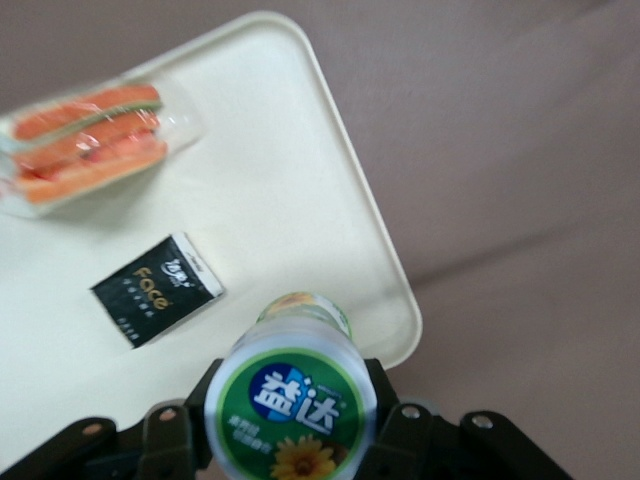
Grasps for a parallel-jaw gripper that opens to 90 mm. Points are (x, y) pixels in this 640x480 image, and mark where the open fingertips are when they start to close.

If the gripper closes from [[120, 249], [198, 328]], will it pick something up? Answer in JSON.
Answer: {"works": false, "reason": "blocked"}

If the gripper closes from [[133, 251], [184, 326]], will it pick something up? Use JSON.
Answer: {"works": true}

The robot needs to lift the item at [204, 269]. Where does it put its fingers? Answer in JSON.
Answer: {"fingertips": [[139, 249], [187, 323]]}

